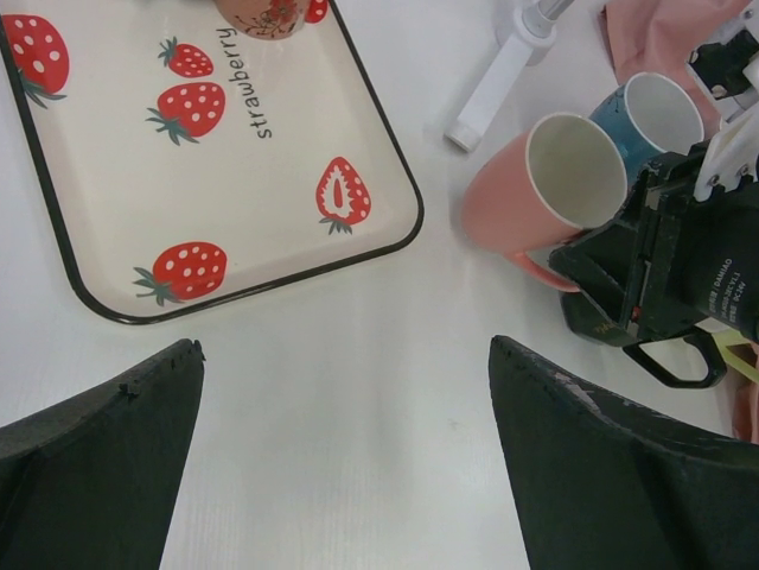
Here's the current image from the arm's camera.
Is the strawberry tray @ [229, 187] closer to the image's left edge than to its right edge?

Yes.

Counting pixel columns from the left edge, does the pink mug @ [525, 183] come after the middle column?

Yes.

